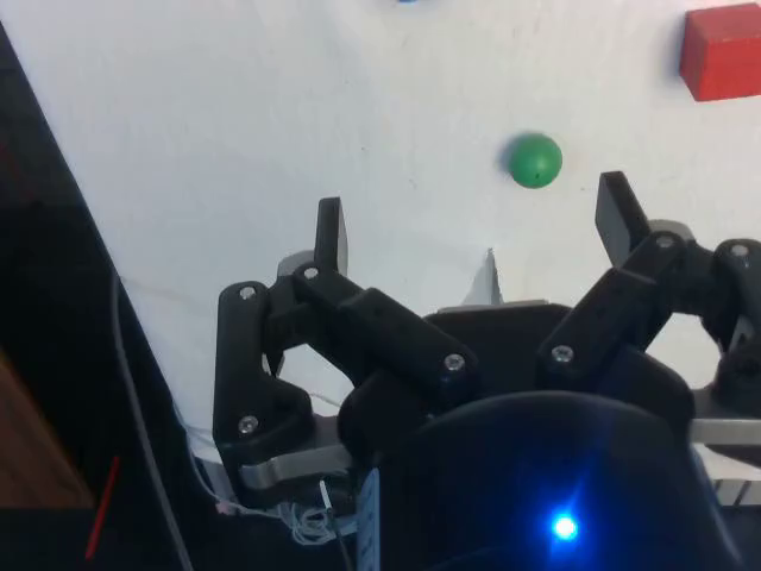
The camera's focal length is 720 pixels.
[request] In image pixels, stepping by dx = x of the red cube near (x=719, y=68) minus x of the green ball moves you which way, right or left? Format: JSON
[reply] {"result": "right"}
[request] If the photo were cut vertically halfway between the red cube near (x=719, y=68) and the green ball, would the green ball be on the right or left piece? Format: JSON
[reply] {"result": "left"}
